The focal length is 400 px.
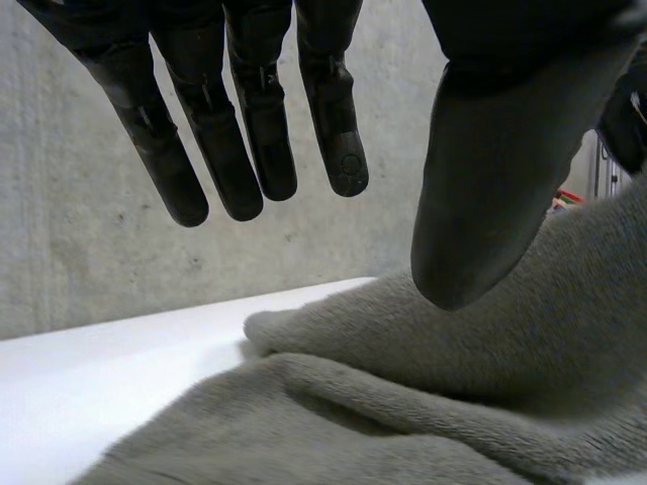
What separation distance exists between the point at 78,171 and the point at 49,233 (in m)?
0.092

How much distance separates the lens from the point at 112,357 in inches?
17.21

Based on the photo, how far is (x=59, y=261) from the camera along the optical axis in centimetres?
52.6

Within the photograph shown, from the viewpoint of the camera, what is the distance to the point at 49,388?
0.363 m

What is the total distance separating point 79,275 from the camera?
0.543m

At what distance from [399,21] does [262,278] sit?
734 millimetres

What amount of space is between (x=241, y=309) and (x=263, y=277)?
0.119 meters

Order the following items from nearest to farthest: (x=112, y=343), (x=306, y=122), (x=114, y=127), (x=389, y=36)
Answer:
1. (x=112, y=343)
2. (x=114, y=127)
3. (x=306, y=122)
4. (x=389, y=36)

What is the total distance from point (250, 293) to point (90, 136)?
0.359 metres

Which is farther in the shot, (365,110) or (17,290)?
(365,110)

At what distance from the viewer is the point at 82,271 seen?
21.48 inches

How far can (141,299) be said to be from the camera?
0.602 metres

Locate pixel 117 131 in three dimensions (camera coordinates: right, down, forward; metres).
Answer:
(-0.296, -0.164, 0.564)

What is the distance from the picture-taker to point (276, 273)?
77.6cm

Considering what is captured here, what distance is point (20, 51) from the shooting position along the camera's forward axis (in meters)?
0.486

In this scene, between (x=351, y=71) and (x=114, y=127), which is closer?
(x=114, y=127)

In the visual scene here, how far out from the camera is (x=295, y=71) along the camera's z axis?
77.6 cm

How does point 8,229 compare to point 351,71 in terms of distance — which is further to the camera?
point 351,71

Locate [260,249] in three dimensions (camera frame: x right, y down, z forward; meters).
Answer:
(-0.120, 0.006, 0.746)

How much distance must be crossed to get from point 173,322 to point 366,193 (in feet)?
1.779

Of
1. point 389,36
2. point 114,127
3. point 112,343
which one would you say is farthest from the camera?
point 389,36

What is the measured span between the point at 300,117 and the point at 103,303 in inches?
19.23

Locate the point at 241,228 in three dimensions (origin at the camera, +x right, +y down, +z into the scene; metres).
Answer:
(-0.150, -0.031, 0.713)
